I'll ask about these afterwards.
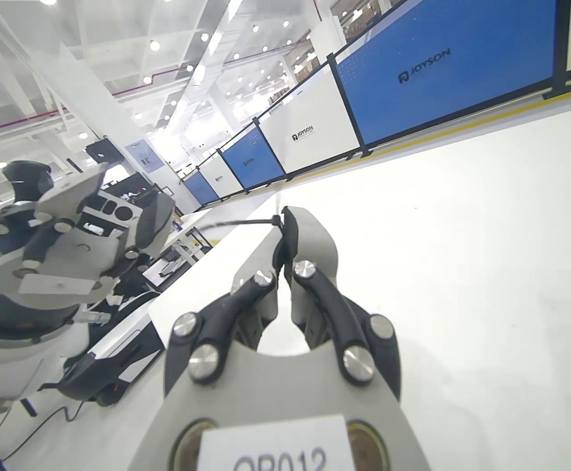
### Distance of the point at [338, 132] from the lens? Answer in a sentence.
The distance from the camera to the point at [338, 132] comes out to 2.55 meters.

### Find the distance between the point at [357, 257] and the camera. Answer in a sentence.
From the lens, the point at [357, 257] is about 0.29 meters away.

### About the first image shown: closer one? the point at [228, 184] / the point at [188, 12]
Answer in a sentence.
Weighing the point at [228, 184] against the point at [188, 12] for camera distance, the nearer is the point at [228, 184].

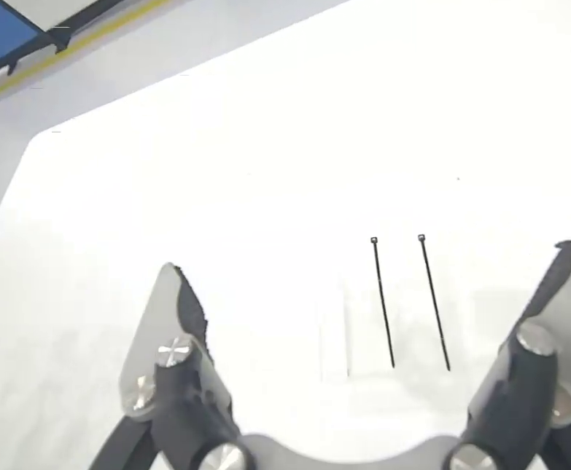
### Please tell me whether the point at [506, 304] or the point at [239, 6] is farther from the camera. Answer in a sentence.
Between the point at [506, 304] and the point at [239, 6], the greater distance from the camera belongs to the point at [239, 6].

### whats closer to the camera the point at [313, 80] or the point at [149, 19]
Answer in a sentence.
The nearer to the camera, of the point at [313, 80] and the point at [149, 19], is the point at [313, 80].

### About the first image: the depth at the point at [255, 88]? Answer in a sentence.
The estimated depth of the point at [255, 88] from the camera is 7.31 meters.

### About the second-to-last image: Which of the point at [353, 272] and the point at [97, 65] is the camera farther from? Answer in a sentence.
Given the point at [353, 272] and the point at [97, 65], the farther one from the lens is the point at [97, 65].

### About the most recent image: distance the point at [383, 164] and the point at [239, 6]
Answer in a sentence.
The distance of the point at [383, 164] from the point at [239, 6] is about 1.99 meters.

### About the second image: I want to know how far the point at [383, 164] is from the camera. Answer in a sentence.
The camera is separated from the point at [383, 164] by 0.30 meters.

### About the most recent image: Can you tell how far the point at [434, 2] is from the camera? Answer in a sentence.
The depth of the point at [434, 2] is 0.34 meters.

